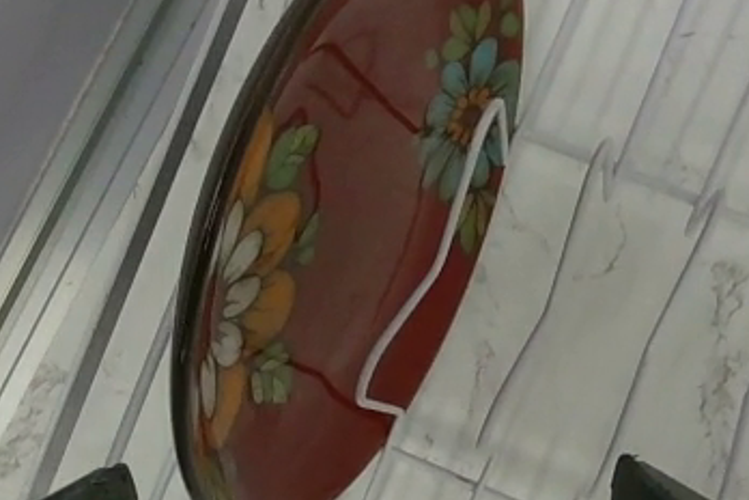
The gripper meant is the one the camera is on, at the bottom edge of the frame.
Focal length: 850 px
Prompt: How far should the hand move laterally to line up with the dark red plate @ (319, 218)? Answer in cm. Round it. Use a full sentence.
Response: The side offset from the fingertips to the dark red plate works out to 1 centimeter left.

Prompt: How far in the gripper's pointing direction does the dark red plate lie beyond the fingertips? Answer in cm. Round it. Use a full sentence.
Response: The gripper's remaining advance to be level with the dark red plate is 7 centimeters.

